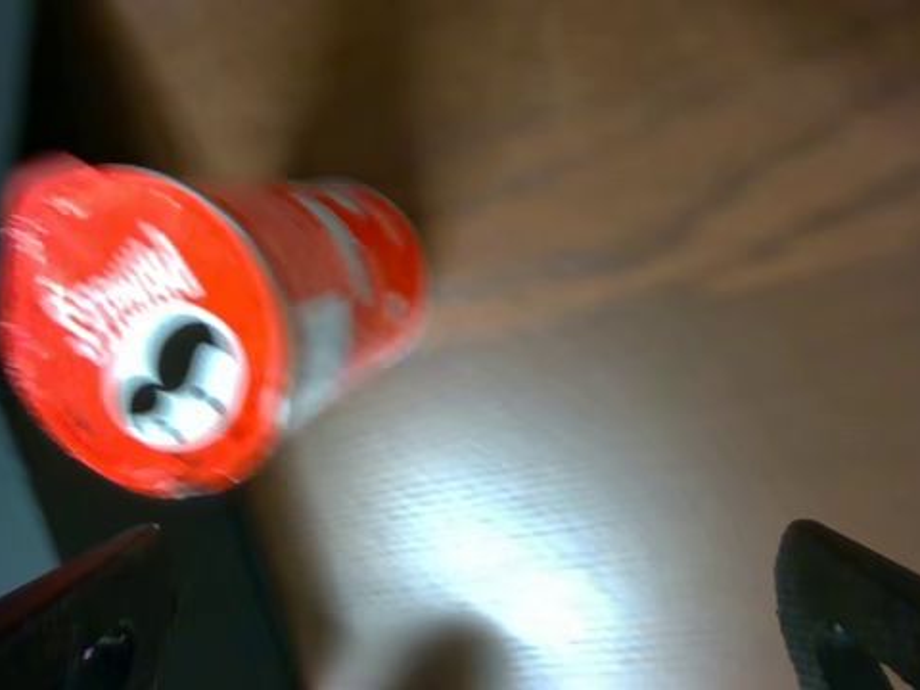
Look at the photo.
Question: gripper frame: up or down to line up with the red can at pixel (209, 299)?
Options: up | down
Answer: up

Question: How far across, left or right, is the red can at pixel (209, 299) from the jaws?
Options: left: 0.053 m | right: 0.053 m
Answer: left: 0.053 m

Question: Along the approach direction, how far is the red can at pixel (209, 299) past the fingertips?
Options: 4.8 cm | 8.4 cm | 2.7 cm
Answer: 4.8 cm

